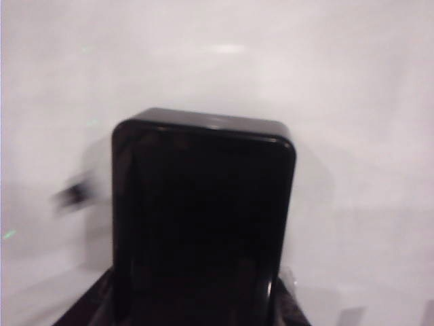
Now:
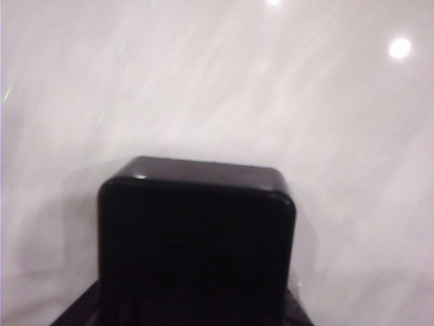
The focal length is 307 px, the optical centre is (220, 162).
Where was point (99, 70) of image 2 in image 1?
out of view
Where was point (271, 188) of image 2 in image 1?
moved
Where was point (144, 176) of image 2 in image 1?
moved
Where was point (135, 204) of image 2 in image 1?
moved
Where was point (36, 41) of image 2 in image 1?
out of view
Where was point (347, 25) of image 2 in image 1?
out of view
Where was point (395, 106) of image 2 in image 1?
out of view
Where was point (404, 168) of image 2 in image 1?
out of view
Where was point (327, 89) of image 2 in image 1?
out of view
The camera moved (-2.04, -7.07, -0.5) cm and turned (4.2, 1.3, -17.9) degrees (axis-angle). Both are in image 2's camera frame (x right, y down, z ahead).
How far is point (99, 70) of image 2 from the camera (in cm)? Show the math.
Match in image 1: out of view, so can't triangulate
Depth by eye ≈ 9.8 cm
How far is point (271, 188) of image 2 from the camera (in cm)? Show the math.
Match in image 1: it moved, so can't triangulate
Depth by eye ≈ 9.3 cm
